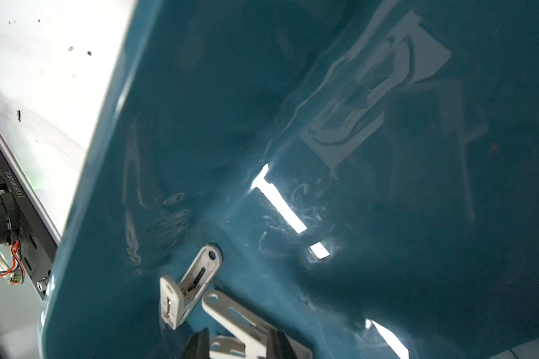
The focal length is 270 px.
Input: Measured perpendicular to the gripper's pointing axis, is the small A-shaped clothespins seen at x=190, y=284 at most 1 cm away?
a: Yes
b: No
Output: b
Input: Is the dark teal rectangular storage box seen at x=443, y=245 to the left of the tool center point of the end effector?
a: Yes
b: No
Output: b
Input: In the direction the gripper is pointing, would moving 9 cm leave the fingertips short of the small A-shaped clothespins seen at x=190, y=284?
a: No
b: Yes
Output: a
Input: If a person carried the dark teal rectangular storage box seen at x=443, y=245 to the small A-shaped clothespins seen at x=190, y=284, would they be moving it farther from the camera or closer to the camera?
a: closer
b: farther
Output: b
